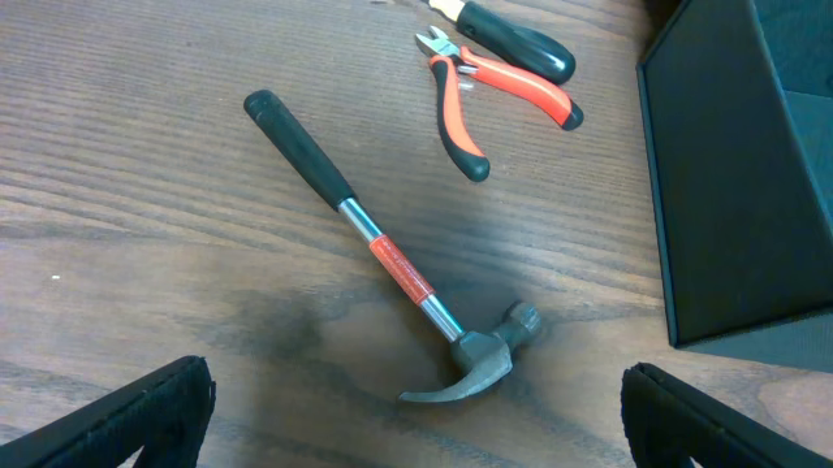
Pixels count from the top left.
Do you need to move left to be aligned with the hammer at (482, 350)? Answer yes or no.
No.
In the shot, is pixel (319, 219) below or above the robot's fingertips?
Above.
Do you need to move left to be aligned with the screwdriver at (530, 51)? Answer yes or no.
No.
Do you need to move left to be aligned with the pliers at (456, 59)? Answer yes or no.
No.
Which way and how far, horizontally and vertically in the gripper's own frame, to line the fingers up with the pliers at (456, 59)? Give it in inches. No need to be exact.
1 in right / 2 in up.
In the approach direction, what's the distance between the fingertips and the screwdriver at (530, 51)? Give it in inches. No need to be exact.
8 in.
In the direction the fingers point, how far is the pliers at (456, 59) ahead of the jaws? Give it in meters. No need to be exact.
0.19 m.
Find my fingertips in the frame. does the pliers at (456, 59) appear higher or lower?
Higher.
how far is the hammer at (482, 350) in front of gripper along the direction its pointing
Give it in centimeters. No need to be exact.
6 cm.
